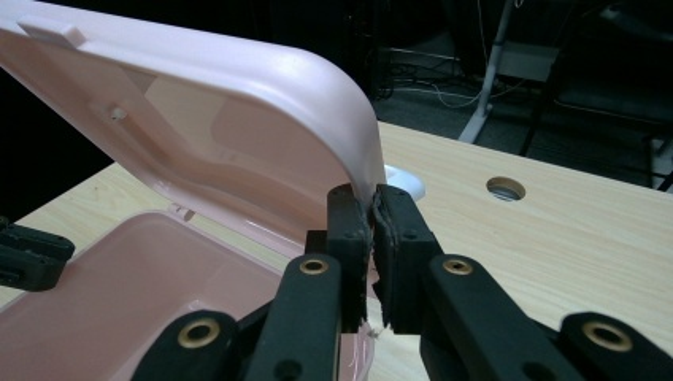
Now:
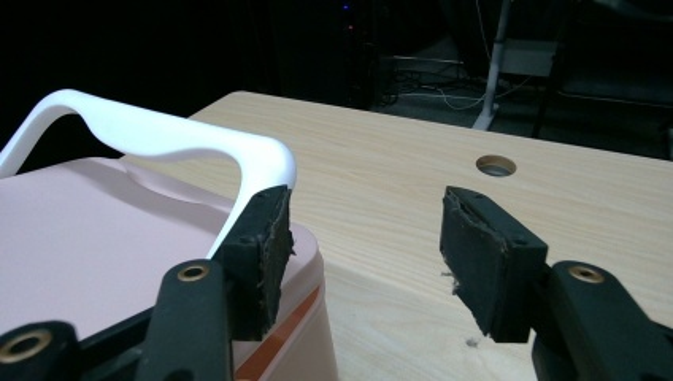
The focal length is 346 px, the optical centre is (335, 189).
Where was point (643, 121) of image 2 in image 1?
[628, 130]
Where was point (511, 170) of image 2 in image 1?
[521, 194]
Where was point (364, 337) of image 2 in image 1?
[384, 365]
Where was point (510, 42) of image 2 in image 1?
[509, 44]
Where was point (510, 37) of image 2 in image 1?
[509, 39]
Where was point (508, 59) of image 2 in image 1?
[506, 62]
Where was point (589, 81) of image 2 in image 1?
[585, 92]
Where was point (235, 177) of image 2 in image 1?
hidden
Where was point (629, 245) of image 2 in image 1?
[633, 280]
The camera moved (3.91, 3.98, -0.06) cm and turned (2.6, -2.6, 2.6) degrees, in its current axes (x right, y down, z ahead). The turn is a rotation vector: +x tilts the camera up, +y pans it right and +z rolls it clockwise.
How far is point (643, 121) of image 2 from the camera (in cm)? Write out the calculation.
Match in image 1: (628, 130)
Lens distortion: small
With the camera's turn undone = (628, 130) rotated by (-2.6, 2.6, -2.6) degrees = (651, 130)
Parallax in y = 130 − 121 = 9 px, too small to triangulate
Depth by eye ≈ 159.5 cm
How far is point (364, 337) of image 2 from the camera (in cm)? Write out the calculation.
Match in image 1: (384, 365)
Lens distortion: small
With the camera's turn undone = (384, 365) rotated by (-2.6, 2.6, -2.6) degrees = (410, 384)
Parallax in y = 384 − 337 = 47 px
Pixels from centre = 384 − 189 = 195 px
Depth = (focal length × move down − pixels from centre × move ahead) ÷ parallax = (346 × 3.98 − 195 × (-0.06)) ÷ 47 = (1377.08 − (-11.7)) ÷ 47 = 1388.78 ÷ 47 = 29.5 cm
